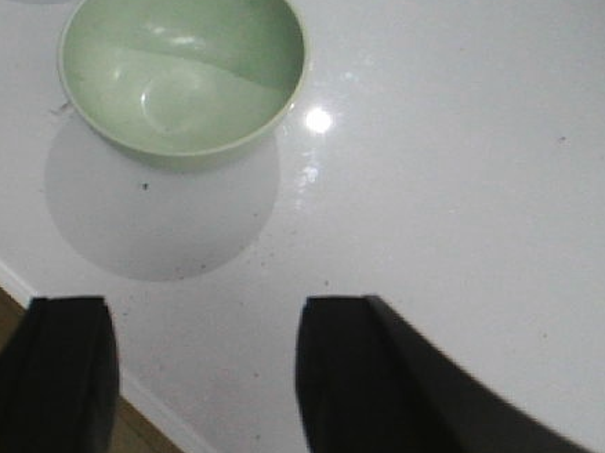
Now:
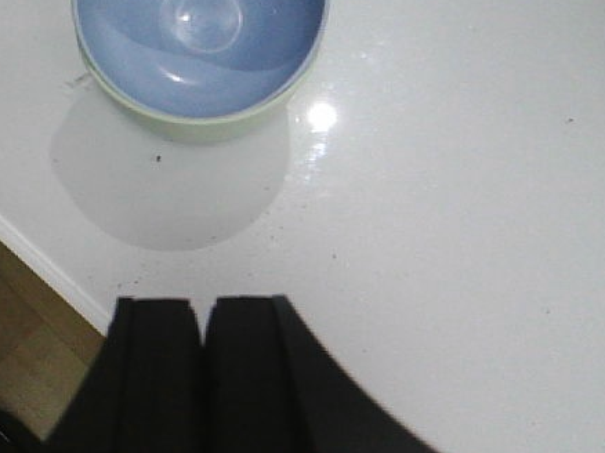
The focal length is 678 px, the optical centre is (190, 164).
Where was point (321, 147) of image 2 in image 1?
[310, 171]
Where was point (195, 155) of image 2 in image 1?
[183, 182]
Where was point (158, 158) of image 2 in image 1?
[144, 186]
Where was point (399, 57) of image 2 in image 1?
[388, 77]
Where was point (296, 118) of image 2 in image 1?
[284, 142]
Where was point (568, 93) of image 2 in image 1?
[559, 110]
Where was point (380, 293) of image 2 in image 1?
hidden
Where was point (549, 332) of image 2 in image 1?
[544, 357]
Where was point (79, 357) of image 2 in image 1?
hidden
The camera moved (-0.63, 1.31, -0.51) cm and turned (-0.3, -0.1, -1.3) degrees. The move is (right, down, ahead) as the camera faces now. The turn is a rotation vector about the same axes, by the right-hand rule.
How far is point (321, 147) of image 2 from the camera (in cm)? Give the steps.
Match in image 1: (310, 171)
Lens distortion: small
Without the rotation = (310, 171) rotated by (0.3, 0.1, 1.3) degrees = (311, 170)
Parallax in y = 170 - 147 = 23 px
Pixels from centre = 170 - 164 = 6 px
Depth = (focal length * move down - pixels from centre * move ahead) / parallax = (678 * 1.31 - 6 * (-0.51)) / 23 = (888.18 - (-3.06)) / 23 = 891.24 / 23 = 38.7 cm
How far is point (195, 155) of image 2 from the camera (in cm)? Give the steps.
Match in image 1: (183, 182)
Lens distortion: small
Without the rotation = (183, 182) rotated by (0.3, 0.1, 1.3) degrees = (184, 178)
Parallax in y = 178 - 155 = 23 px
Pixels from centre = 178 - 164 = 14 px
Depth = (focal length * move down - pixels from centre * move ahead) / parallax = (678 * 1.31 - 14 * (-0.51)) / 23 = (888.18 - (-7.14)) / 23 = 895.32 / 23 = 38.9 cm
